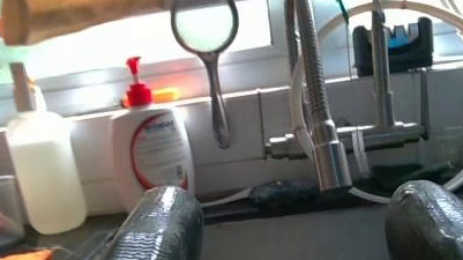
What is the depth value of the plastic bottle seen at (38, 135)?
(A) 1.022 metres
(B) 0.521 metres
(B) 0.521 metres
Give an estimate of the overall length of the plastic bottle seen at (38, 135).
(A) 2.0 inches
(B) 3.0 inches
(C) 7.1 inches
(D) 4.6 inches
(C) 7.1 inches
